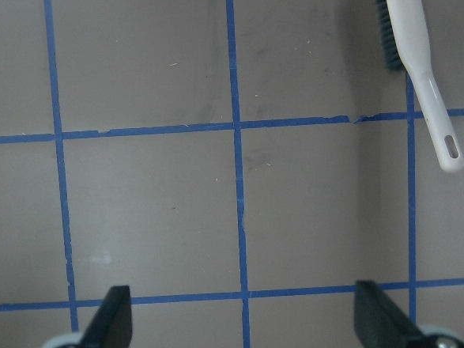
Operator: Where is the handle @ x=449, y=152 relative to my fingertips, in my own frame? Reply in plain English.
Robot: 25.6 cm right, 3.9 cm up and 26.5 cm forward to reach the handle @ x=449, y=152.
